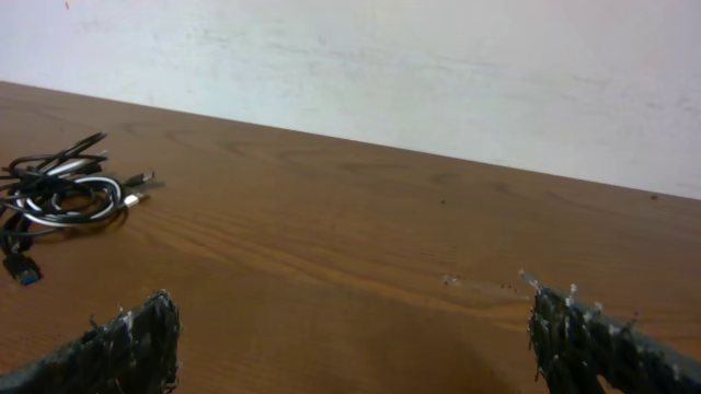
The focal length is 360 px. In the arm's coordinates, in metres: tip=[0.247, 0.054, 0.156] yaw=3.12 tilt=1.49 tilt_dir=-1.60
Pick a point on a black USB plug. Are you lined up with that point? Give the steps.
Black USB plug: at (20, 266)
Going straight down, the gripper lands: below the picture
Offset right in the picture ~ -0.280 m
Offset up in the picture ~ 0.173 m
Picture right, in the arm's axes = (cos(yaw), sin(yaw)) = (cos(3.12), sin(3.12)) = (-1.000, 0.022)
Picture up, in the arm's axes = (-sin(yaw), cos(yaw)) = (-0.022, -1.000)
Move = offset right * picture right + offset up * picture up = -0.280 * (-1.000, 0.022) + 0.173 * (-0.022, -1.000) = (0.276, -0.179) m
New position = tip + move = (0.247, 0.054) + (0.276, -0.179) = (0.523, -0.125) m
Length of the move = sqrt(0.276**2 + (-0.179)**2) = 0.329 m
Lined up (within 0.02 m)? 0.329 >= 0.02, so no
